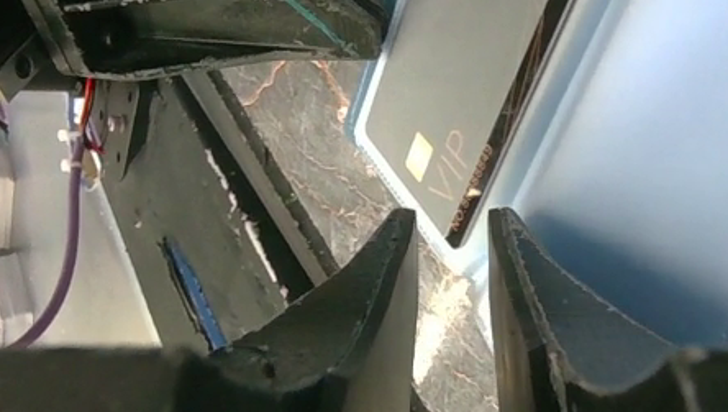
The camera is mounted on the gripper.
[request] Roughly how far is point [140, 283] from point [287, 233] in the actual scene? I need it in meters.
[reply] ~0.154 m
[request] Work out how far point [346, 97] is from point [704, 59]. I need it in meters.
[reply] The distance is about 0.137 m.
[request] I need to know which is nearer the camera, point [346, 97] or point [287, 233].
[reply] Point [346, 97], I think.
[request] Identify whichever of point [322, 110] and point [140, 283] lies farther from the camera.
[reply] Point [140, 283] is more distant.
[request] hey which is further back, point [704, 59] or point [332, 132]
[reply] Looks like point [332, 132].
[request] Could you estimate how far point [276, 120] is from the camera? I need it in meters.
[reply] Maybe 0.269 m.
